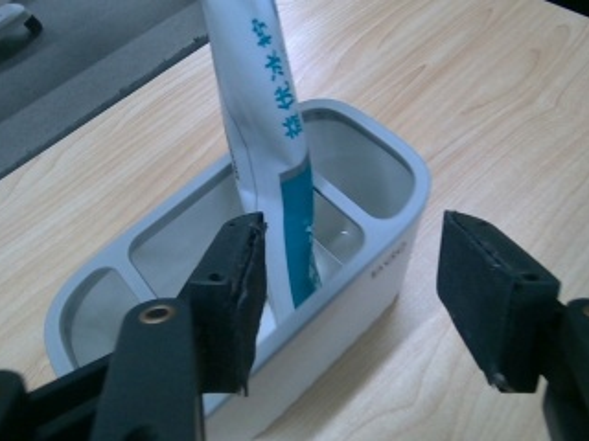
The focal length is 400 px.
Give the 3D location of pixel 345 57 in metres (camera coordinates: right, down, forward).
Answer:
(0.046, -0.146, 0.357)

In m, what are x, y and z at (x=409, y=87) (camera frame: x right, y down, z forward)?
(0.096, -0.111, 0.328)

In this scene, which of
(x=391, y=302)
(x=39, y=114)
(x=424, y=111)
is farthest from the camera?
(x=39, y=114)

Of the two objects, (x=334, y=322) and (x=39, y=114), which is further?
(x=39, y=114)

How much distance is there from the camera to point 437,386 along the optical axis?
0.710ft

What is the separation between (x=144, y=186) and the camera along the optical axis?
319mm

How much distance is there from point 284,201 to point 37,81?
162.5 centimetres

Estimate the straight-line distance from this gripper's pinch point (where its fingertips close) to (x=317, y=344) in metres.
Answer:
0.071

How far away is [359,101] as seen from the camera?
1.078ft

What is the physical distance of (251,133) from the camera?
0.464 ft

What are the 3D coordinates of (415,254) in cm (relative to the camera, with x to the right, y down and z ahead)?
(7.8, 2.2, 25.5)

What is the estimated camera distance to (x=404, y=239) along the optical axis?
0.501 ft

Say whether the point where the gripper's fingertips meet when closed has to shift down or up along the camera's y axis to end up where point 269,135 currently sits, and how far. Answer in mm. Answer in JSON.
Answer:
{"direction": "up", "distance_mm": 37}

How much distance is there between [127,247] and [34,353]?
0.167 meters

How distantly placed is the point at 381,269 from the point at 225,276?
9.7 centimetres

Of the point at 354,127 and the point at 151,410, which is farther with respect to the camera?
the point at 354,127

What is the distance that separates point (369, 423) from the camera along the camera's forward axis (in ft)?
0.703

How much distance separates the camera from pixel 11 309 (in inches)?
11.15

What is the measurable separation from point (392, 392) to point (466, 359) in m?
0.046

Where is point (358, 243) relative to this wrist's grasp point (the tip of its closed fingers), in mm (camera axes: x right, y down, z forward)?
(11, 1, 43)

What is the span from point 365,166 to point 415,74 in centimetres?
19.5

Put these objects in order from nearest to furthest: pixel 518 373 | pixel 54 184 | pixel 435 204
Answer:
pixel 518 373 < pixel 435 204 < pixel 54 184

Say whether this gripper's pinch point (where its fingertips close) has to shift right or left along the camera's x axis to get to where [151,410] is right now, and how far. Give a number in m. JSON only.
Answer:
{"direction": "left", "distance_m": 0.032}

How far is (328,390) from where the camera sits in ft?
0.740

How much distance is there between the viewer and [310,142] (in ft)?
0.636

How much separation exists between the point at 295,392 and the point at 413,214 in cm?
11.6

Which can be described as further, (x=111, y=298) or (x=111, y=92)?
(x=111, y=92)
